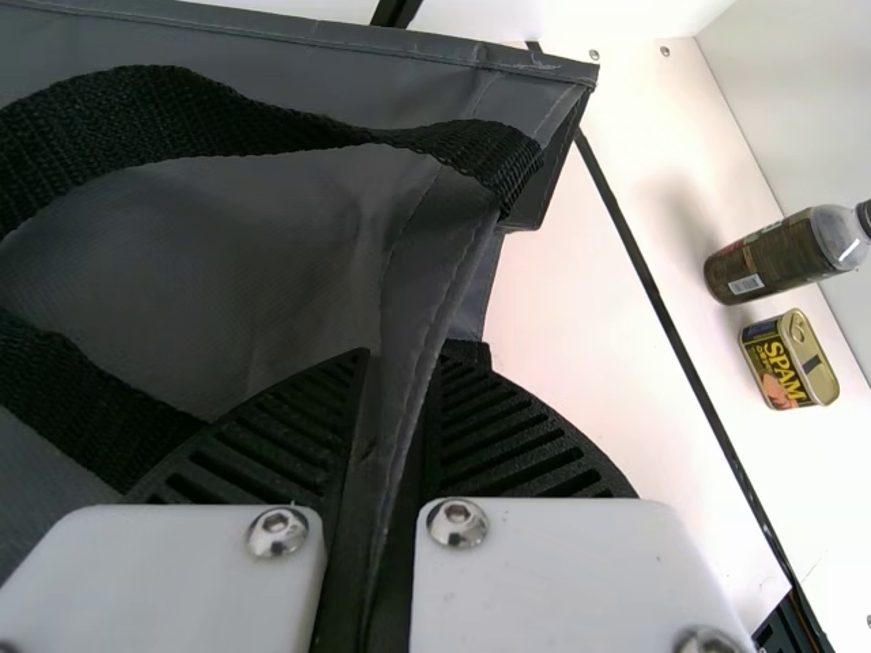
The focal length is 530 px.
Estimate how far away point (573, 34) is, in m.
0.581
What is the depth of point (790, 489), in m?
0.545
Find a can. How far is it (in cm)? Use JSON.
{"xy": [784, 354], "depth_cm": 53.5}
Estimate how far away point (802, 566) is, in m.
0.520
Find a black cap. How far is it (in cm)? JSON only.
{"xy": [863, 210], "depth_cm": 46.7}
